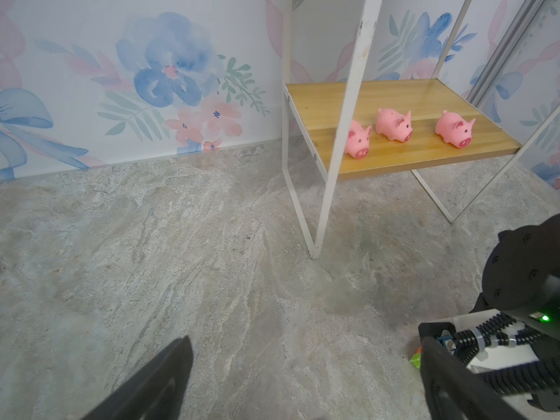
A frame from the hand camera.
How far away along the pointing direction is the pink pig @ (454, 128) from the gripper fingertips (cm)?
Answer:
24.1
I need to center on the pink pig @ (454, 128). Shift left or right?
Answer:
right
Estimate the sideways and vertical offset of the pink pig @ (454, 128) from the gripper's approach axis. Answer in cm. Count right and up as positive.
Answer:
19.1, 4.6
